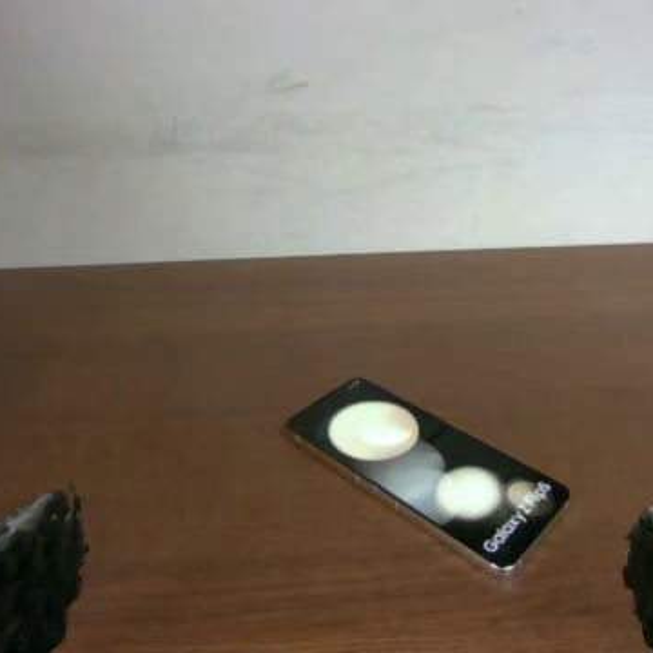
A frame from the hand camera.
You're trying to reach the phone near (485, 501). Move left or right?
A) left B) right
Answer: B) right
How far in front of the tool tip does the phone near (485, 501) sit along the tool axis, ignoring sideways offset?
A) 12.1 cm B) 17.6 cm
Answer: B) 17.6 cm
